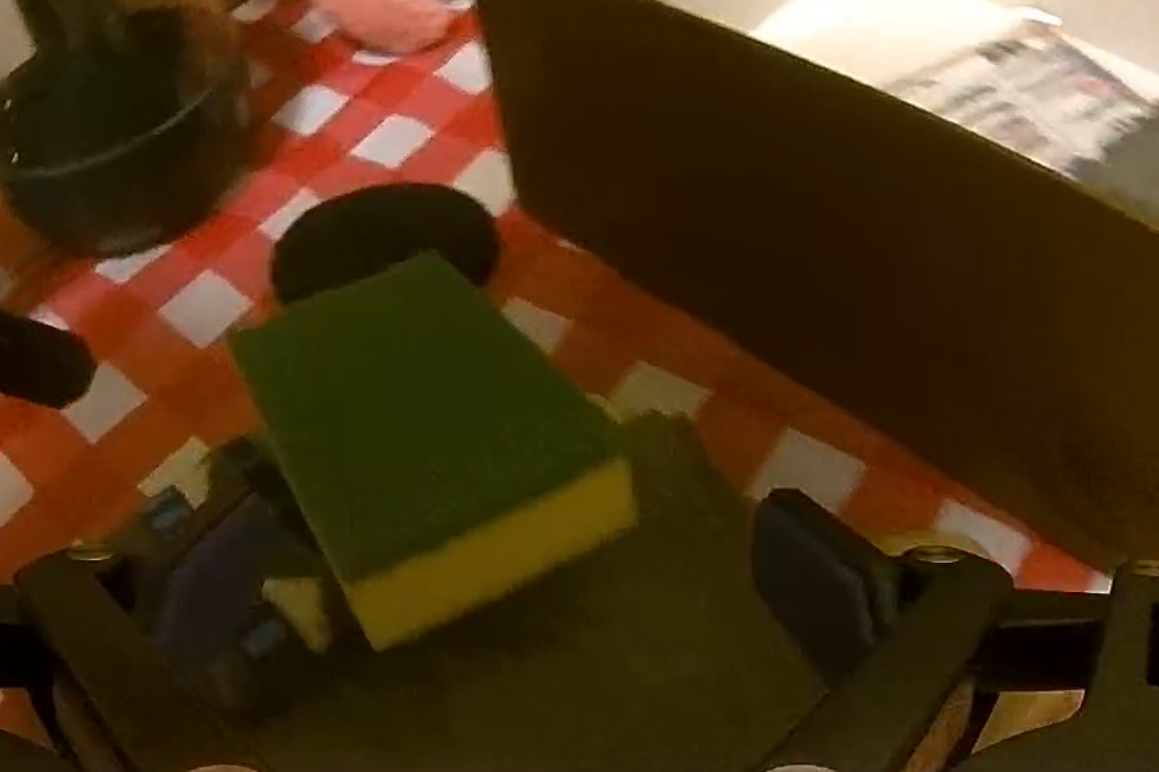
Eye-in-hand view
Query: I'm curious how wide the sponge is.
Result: 6.8 cm
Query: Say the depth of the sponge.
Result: 22.1 cm
